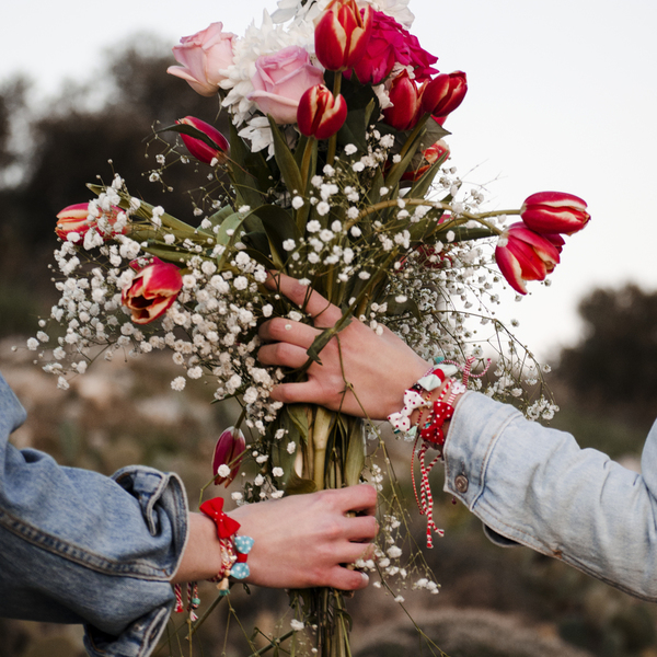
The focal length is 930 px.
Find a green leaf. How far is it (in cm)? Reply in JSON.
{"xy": [286, 160], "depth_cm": 72.7}
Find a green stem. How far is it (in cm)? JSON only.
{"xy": [439, 207], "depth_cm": 73.5}
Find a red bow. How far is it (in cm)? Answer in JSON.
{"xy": [219, 517], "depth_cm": 72.2}
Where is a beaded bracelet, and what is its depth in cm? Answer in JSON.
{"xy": [228, 556], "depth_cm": 71.4}
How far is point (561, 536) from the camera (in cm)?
70.8
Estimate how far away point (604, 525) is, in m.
0.690
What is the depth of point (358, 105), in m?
0.749
